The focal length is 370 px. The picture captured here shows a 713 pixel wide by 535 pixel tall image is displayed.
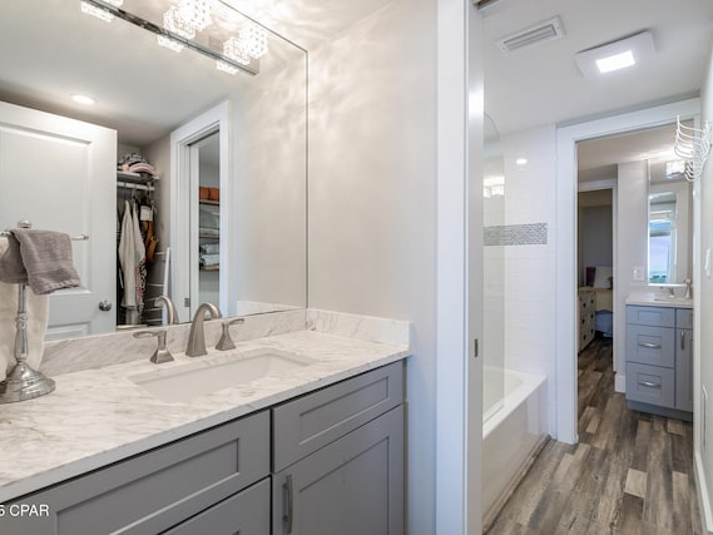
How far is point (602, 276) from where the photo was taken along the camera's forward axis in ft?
19.2

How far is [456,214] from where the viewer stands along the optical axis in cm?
125

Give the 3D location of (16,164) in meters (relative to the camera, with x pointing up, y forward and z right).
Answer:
(0.29, 1.05, -0.96)

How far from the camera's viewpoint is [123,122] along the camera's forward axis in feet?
4.09

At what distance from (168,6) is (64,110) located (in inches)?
21.9

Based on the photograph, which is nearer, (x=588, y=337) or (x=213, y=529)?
(x=213, y=529)

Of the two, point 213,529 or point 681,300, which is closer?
point 213,529

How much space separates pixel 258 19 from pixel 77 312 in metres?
1.35

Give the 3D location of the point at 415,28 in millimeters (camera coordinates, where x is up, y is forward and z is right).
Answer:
(896, 1372, 222)

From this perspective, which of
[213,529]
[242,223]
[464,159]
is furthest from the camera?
[242,223]

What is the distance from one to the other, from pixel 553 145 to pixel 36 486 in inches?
122

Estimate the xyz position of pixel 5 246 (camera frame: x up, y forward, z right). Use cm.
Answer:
(5, 86, -82)

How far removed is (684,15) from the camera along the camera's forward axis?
4.91ft

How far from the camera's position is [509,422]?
2.01 metres

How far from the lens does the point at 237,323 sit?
4.92 ft

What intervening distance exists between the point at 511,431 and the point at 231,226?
72.7 inches

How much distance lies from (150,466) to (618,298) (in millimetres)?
4287

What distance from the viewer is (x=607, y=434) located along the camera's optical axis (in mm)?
2661

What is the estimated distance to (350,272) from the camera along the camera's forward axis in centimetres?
158

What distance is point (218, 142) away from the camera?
62.6 inches

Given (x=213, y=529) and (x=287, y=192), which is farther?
(x=287, y=192)

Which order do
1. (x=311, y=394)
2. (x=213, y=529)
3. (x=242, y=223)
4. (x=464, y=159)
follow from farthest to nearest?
(x=242, y=223)
(x=464, y=159)
(x=311, y=394)
(x=213, y=529)

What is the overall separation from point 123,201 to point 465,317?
4.06 feet
